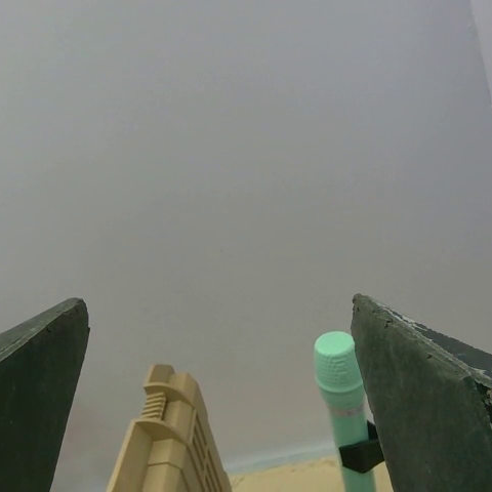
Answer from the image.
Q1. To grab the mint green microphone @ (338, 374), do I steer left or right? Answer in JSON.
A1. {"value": "right"}

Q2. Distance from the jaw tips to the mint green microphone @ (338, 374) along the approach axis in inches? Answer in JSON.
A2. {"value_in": 4}

